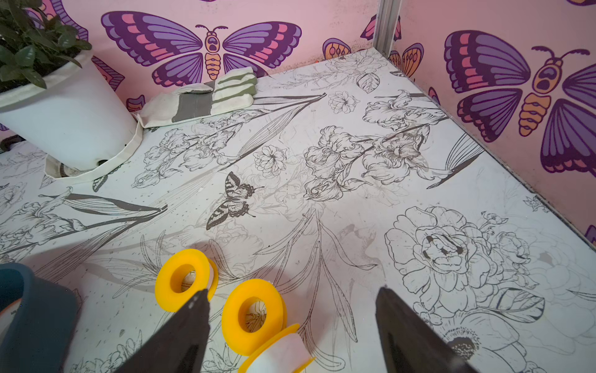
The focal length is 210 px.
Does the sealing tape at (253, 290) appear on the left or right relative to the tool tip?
left
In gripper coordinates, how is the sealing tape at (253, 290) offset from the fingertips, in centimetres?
left 4.0, down 9.3, forward 7.8
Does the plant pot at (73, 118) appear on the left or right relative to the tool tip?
left
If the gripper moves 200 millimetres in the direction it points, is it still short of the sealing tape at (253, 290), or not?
No
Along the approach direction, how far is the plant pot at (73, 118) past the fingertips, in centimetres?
24.9
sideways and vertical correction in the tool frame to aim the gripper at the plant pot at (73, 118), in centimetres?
left 32.6, up 2.9
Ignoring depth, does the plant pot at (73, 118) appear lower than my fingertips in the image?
No
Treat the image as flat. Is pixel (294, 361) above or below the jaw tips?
Below
